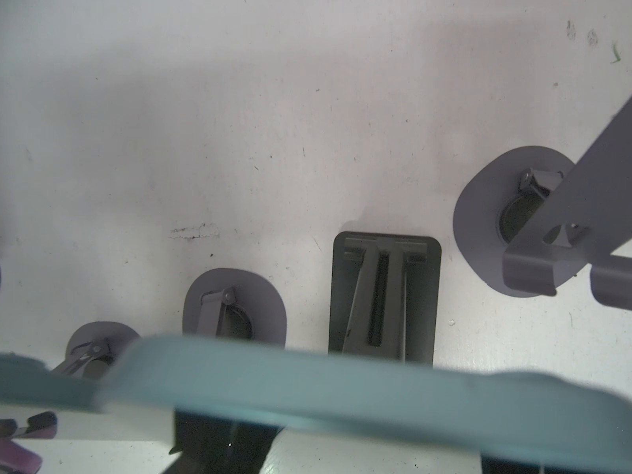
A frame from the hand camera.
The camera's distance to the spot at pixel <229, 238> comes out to 204 millimetres.
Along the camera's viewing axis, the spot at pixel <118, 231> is 231 millimetres out.
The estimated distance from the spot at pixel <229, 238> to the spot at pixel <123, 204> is 92 millimetres.
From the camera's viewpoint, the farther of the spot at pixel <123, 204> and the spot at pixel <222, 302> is the spot at pixel <123, 204>.
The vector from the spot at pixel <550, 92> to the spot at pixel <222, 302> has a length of 242 millimetres.
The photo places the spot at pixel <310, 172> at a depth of 187 millimetres.
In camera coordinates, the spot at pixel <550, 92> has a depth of 144 millimetres.
